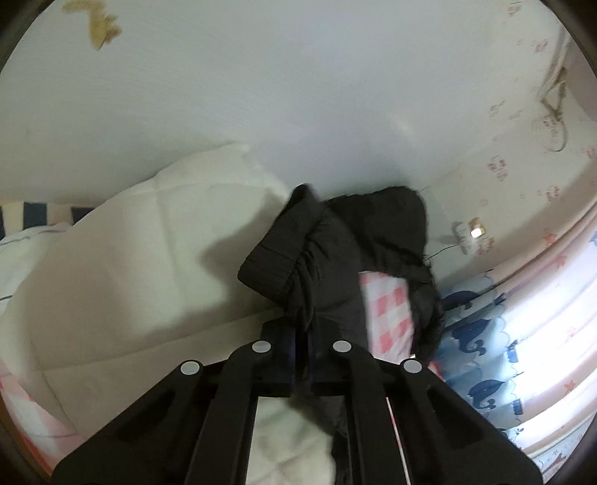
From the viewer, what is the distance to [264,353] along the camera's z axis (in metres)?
0.075

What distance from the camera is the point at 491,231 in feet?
2.601

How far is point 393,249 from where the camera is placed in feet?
1.944

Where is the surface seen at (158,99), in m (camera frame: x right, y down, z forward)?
(-0.149, -0.160, 0.183)

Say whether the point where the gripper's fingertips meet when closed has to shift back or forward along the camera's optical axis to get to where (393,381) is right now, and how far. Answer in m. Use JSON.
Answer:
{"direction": "back", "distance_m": 0.067}

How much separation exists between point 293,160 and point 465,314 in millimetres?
971

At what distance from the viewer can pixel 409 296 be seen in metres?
0.706

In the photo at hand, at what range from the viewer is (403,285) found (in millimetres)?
708

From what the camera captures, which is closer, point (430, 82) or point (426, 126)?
point (430, 82)

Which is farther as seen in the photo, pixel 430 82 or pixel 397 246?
pixel 397 246

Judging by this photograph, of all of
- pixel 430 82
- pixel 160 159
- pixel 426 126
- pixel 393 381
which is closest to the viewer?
pixel 393 381

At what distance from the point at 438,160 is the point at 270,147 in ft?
2.357

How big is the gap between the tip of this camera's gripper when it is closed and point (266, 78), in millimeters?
260

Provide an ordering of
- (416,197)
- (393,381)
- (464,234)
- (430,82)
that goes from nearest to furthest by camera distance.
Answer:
(393,381) → (430,82) → (416,197) → (464,234)

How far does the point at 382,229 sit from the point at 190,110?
0.500m

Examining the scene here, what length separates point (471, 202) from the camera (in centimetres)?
84.6

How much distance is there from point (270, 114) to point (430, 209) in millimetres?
955

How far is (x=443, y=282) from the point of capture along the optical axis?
36.79 inches

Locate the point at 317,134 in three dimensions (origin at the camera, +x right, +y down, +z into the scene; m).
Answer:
(0.038, -0.193, 0.369)

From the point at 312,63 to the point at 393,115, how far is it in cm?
24.6

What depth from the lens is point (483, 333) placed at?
0.759 meters

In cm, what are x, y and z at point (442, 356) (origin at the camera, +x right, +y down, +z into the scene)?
(73.3, 55.2, 88.9)

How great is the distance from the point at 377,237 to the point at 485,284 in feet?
2.215

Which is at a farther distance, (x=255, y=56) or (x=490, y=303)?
(x=490, y=303)

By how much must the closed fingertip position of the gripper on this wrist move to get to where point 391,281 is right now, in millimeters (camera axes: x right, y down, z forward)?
(296, 73, 537)

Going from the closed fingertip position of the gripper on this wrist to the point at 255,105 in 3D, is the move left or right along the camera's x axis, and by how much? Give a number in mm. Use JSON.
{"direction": "left", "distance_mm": 52}

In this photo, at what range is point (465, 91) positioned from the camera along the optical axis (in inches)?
14.67
